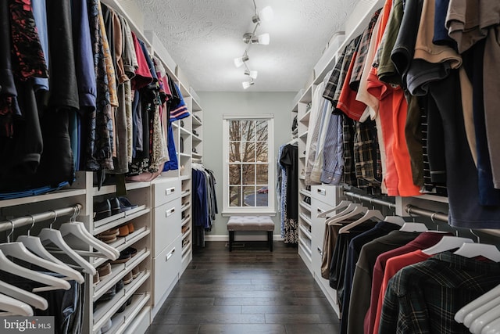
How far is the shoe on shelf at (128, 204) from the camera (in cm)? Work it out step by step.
Opposite edges: (122, 210), (137, 205)
Physical span ≈ 11.5 cm
Apparent span = √((137 - 122)² + (210 - 205)²) = 16 px
Focal length ≈ 250 px
Depth = focal length · physical span / apparent span = 250 · 11.5 / 16 = 179.7 cm
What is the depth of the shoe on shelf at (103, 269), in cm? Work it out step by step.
Opposite edges: (97, 275), (111, 265)
Physical span ≈ 9.2 cm
Apparent span = √((111 - 97)² + (275 - 265)²) = 17 px
Depth = focal length · physical span / apparent span = 250 · 9.2 / 17 = 135.3 cm
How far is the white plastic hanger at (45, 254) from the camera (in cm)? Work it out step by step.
Opposite edges: (42, 213), (80, 283)
Physical span ≈ 27.1 cm
Apparent span = √((80 - 42)² + (283 - 213)²) = 80 px
Depth = focal length · physical span / apparent span = 250 · 27.1 / 80 = 84.7 cm
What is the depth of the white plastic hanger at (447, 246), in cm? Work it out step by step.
Opposite edges: (421, 251), (469, 238)
Physical span ≈ 17.9 cm
Apparent span = √((469 - 421)² + (251 - 238)²) = 50 px
Depth = focal length · physical span / apparent span = 250 · 17.9 / 50 = 89.5 cm
